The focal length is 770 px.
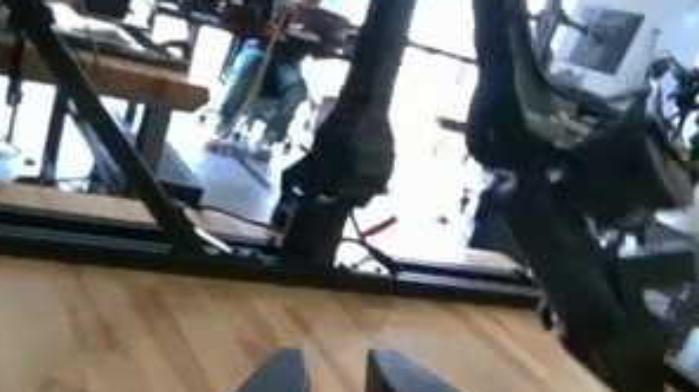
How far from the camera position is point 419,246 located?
0.95m

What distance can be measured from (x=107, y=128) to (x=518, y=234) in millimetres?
341

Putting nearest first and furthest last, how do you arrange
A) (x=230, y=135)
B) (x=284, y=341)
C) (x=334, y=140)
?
(x=284, y=341)
(x=334, y=140)
(x=230, y=135)

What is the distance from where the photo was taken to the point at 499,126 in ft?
2.01

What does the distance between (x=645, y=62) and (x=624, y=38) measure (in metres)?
0.19

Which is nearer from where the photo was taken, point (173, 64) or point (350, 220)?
point (350, 220)

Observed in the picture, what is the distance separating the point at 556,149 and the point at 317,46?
162.68 inches

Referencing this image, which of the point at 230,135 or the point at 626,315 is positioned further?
the point at 230,135

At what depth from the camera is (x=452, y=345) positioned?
750 millimetres

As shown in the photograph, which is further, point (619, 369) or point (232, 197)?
point (232, 197)

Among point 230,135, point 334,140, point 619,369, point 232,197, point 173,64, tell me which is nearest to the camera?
point 619,369

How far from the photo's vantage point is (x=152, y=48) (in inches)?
78.69

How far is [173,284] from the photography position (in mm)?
677

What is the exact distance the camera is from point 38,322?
53.9cm

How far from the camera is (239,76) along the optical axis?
4.28 meters

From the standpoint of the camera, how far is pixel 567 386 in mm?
744

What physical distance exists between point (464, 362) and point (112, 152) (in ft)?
1.21

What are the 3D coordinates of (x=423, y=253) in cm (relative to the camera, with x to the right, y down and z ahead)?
(8.5, 7.0, 92.6)

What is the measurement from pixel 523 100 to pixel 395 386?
542mm

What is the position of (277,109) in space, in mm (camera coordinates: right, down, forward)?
(-441, -507, 4648)

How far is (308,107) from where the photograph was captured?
4.72 metres

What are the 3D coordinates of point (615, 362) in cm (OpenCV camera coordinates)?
(18.4, 11.7, 54.9)

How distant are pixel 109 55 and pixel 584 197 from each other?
1463 millimetres
